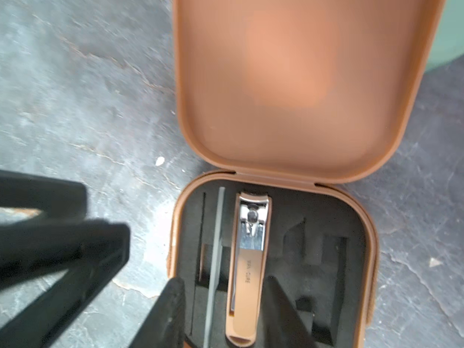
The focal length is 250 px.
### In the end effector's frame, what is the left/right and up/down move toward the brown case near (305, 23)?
The in-plane displacement from the gripper axis to the brown case near (305, 23) amounts to 0.037 m to the right and 0.087 m up.

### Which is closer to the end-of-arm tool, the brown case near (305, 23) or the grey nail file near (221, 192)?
Of the grey nail file near (221, 192) and the brown case near (305, 23), the fingertips are closer to the grey nail file.

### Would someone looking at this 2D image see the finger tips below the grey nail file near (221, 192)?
Yes.

